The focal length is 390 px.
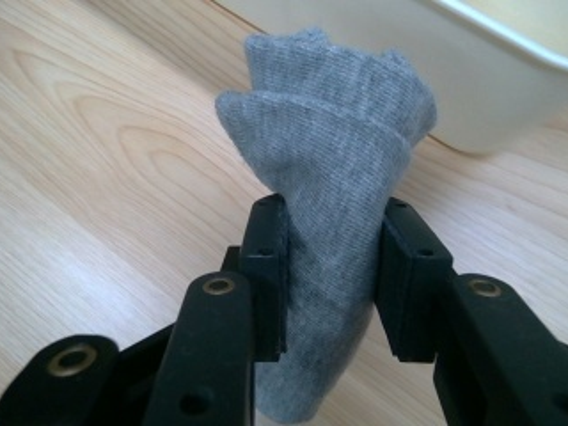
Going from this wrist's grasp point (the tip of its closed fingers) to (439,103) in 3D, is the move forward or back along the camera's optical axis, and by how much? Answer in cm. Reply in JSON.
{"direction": "forward", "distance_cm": 4.0}

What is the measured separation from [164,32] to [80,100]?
0.181 ft

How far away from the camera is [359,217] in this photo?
0.277 ft

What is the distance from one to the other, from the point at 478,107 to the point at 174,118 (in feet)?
0.45

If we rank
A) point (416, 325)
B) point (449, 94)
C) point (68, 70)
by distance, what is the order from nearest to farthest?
point (416, 325) < point (449, 94) < point (68, 70)

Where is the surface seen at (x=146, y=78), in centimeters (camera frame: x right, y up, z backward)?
(-7.0, 6.8, -19.7)

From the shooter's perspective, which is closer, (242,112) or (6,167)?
(242,112)

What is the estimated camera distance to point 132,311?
0.559 ft

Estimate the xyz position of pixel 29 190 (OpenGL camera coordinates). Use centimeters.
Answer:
(-12.1, 1.1, -18.7)

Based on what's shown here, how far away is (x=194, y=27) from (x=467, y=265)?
0.587ft

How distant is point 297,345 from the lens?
9.1cm

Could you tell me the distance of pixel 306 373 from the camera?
0.09 metres

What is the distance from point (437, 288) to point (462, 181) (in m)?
0.12

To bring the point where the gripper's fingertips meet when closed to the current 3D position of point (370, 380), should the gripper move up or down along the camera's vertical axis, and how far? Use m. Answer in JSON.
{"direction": "down", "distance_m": 0.063}

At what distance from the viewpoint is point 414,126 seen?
8.6cm

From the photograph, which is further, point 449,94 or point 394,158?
point 449,94

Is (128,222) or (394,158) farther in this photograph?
(128,222)

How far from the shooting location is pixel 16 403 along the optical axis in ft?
0.17

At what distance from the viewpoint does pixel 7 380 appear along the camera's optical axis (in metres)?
0.17

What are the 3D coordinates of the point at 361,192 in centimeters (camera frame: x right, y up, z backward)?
(1.7, 0.4, -8.3)

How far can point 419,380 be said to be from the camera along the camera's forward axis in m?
0.16

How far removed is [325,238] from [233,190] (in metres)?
0.10

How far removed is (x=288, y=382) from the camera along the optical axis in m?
0.09

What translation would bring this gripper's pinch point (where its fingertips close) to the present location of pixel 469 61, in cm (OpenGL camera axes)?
(4.8, 5.6, -1.0)

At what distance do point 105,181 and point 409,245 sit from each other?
15.6cm

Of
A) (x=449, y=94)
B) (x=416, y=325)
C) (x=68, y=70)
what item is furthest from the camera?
(x=68, y=70)

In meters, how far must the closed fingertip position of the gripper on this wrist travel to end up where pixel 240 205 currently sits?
0.07
